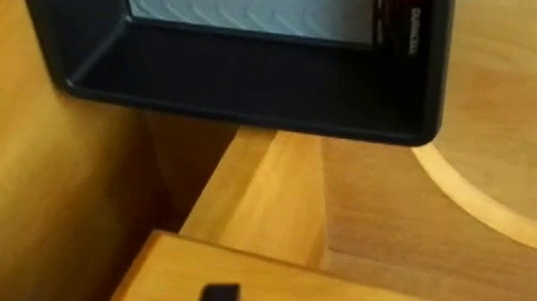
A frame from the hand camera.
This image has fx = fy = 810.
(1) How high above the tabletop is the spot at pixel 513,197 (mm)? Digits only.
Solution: 0
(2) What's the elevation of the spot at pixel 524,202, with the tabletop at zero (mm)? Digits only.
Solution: 0
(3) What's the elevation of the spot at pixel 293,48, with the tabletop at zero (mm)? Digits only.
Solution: 27
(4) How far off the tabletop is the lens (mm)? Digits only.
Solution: 293
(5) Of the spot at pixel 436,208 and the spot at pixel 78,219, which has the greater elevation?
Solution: spot at pixel 78,219
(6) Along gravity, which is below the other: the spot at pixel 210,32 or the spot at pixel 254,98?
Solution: spot at pixel 210,32
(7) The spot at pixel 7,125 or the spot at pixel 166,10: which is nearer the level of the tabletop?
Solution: spot at pixel 166,10
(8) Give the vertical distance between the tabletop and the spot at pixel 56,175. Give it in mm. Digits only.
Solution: 92
